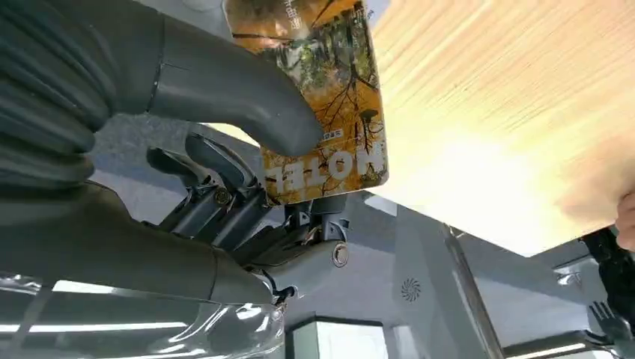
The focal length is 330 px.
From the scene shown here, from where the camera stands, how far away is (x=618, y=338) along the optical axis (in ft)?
4.504
